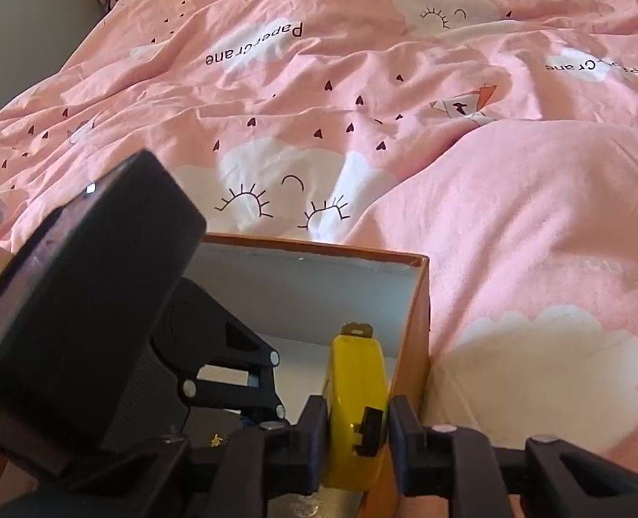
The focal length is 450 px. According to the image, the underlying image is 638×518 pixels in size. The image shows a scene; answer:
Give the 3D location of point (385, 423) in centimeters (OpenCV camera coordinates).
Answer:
(1.8, 4.5, 12.0)

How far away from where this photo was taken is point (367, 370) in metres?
0.13

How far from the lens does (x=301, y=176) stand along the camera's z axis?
1.460 feet

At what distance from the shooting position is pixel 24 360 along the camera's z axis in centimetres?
8.8

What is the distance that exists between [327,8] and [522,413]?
0.63 m

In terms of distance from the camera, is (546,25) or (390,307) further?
(546,25)

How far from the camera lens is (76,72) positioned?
2.421 feet

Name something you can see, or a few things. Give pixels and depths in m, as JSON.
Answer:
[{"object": "rumpled pink duvet", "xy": [552, 190], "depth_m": 0.306}, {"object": "yellow tape measure", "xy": [358, 382], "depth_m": 0.130}]

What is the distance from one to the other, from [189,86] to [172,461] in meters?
0.65

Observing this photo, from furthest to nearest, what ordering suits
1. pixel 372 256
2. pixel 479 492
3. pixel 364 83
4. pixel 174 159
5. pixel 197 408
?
pixel 364 83
pixel 174 159
pixel 372 256
pixel 197 408
pixel 479 492

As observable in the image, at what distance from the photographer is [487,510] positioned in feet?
0.19

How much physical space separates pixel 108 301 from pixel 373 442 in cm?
8.1

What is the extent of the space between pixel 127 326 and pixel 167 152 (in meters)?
0.38

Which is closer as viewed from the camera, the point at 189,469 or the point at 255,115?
the point at 189,469

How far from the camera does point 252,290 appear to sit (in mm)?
309

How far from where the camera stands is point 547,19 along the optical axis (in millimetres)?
693

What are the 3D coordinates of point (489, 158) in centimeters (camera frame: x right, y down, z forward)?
(13.6, -8.3, 35.0)

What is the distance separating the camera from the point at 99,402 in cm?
10.4
